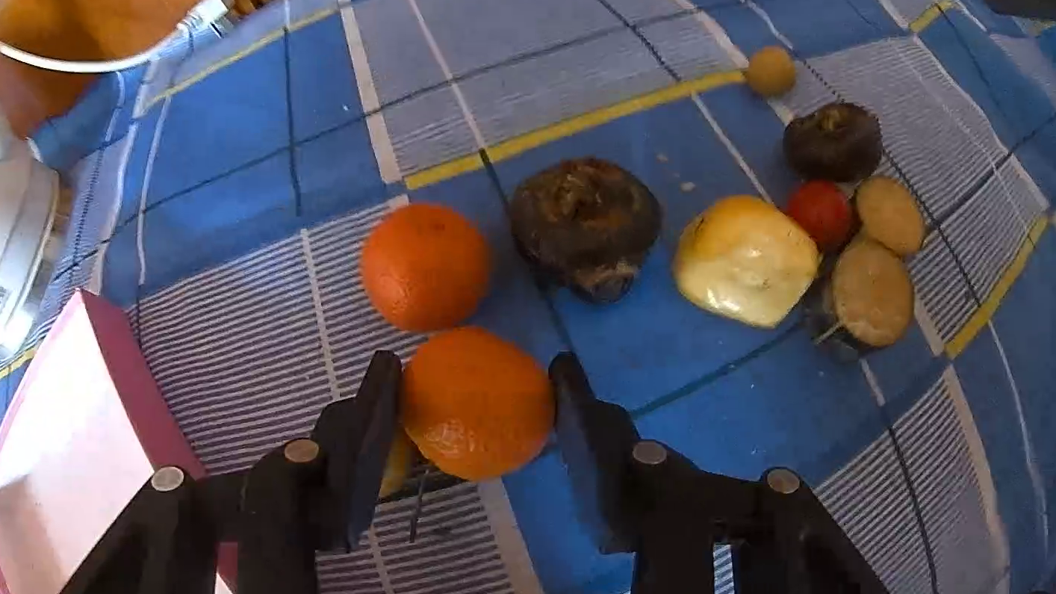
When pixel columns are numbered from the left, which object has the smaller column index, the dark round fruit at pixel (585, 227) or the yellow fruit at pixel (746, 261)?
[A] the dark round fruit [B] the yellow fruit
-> A
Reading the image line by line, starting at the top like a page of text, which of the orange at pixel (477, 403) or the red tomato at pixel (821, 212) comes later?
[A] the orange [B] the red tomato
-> A
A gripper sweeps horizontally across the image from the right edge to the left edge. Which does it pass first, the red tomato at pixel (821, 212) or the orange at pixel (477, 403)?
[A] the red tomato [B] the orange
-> A
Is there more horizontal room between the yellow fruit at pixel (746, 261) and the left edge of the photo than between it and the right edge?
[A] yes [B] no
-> A
